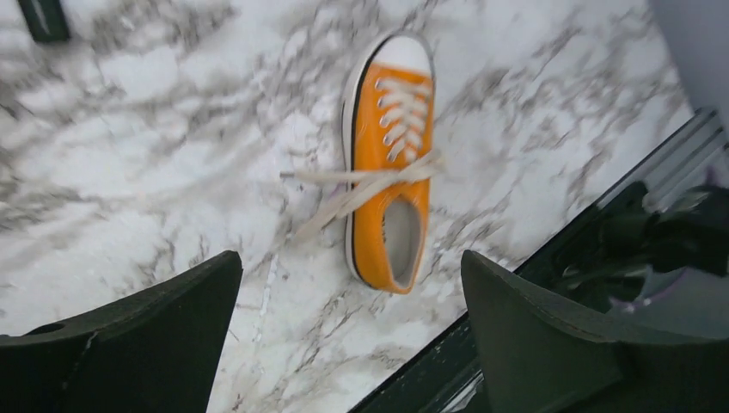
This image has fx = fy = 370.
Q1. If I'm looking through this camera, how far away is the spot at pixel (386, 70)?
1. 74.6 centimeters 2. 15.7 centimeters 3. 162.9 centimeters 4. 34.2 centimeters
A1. 4

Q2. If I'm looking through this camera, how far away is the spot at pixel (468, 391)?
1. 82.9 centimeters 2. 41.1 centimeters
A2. 2

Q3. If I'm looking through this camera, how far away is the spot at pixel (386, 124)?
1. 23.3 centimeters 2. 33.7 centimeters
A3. 2

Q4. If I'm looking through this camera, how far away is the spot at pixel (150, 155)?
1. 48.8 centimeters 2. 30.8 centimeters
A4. 2

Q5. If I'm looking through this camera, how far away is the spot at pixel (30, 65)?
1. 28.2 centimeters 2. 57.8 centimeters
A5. 1

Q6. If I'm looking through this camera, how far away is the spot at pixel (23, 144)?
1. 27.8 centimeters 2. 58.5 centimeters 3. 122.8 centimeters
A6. 1

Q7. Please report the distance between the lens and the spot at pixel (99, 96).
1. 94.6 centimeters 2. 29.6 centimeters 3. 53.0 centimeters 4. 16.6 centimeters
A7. 2

